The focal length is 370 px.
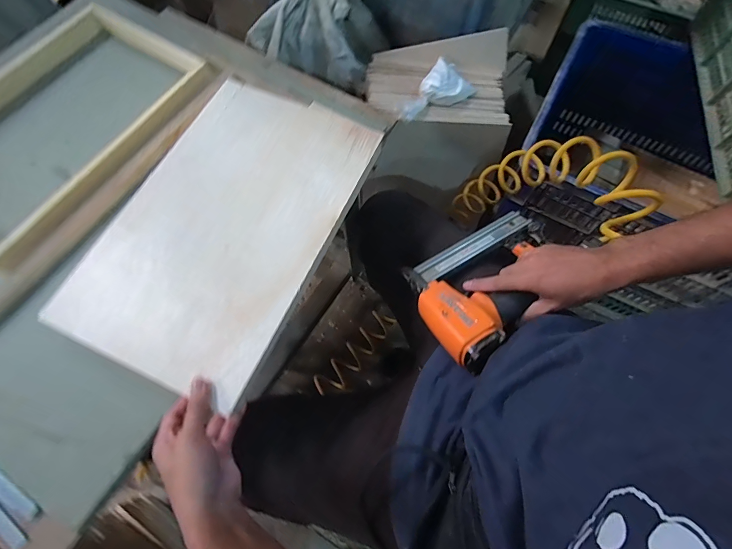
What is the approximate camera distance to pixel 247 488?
498 mm

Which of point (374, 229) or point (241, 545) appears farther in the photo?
point (374, 229)

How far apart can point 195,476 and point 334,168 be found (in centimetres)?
36.5

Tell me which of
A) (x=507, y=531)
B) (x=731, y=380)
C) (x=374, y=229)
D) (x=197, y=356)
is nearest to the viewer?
(x=731, y=380)

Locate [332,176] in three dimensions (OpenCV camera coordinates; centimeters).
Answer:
(-4.3, -12.6, 46.8)

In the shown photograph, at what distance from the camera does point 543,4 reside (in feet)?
4.363

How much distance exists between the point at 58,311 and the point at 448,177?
2.222ft

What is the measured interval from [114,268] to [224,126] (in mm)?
226

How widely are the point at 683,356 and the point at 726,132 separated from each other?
2.034ft

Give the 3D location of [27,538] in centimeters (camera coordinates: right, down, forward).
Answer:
(-33.5, 26.1, 36.3)

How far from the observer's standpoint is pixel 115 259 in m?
0.429

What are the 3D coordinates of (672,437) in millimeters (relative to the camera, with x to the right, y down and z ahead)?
(176, 94, 211)

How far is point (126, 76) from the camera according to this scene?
591 millimetres

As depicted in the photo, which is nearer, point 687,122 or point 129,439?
point 129,439

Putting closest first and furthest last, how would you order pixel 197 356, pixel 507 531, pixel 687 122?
pixel 507 531
pixel 197 356
pixel 687 122

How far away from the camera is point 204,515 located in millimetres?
306

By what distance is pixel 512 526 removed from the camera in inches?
11.36

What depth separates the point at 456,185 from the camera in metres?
0.783

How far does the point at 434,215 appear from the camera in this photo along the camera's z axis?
1.954 feet

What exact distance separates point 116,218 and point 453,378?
451 millimetres

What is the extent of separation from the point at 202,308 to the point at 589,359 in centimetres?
38.5

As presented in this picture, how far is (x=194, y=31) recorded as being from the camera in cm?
61.0

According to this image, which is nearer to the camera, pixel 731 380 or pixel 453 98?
pixel 731 380
